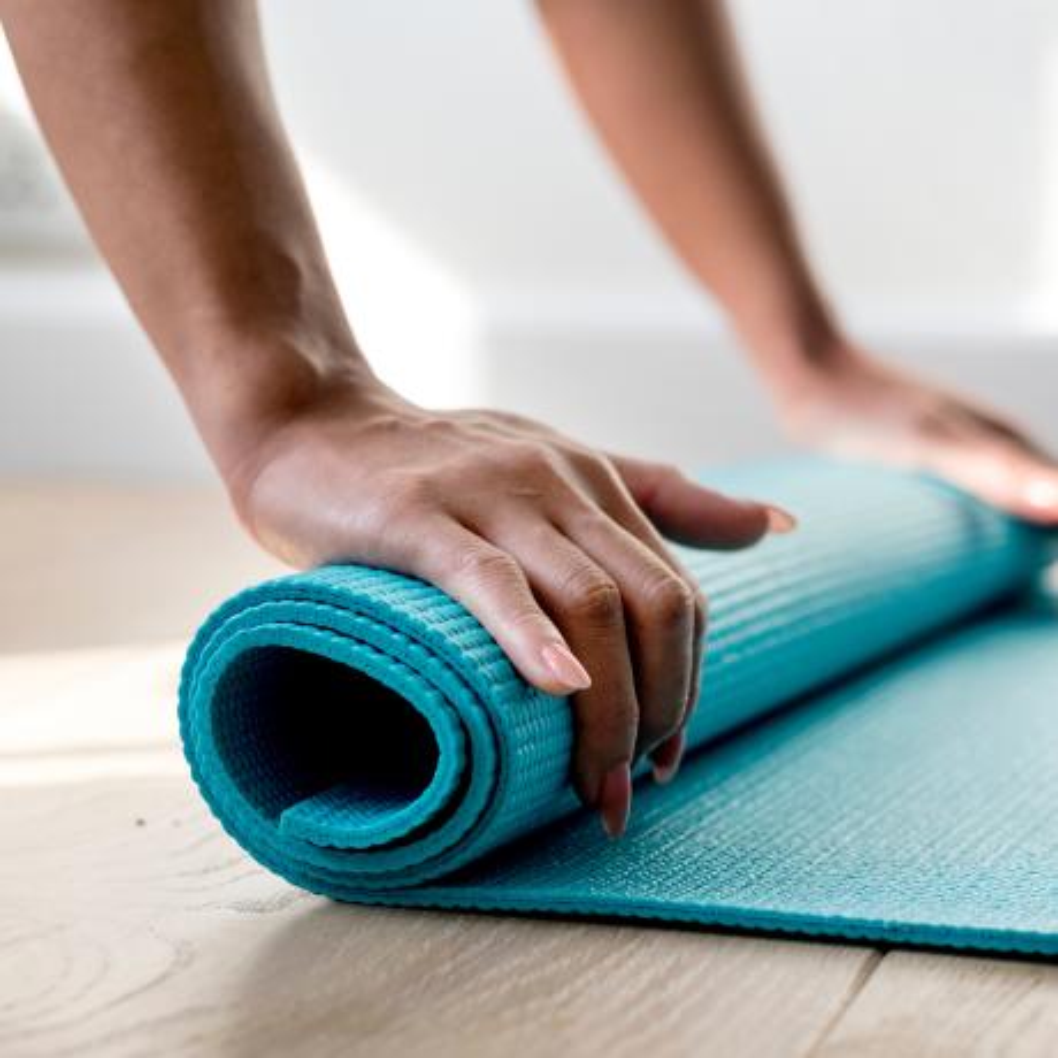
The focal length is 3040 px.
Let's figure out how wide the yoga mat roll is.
~12.5cm
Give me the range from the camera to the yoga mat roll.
~96.7cm
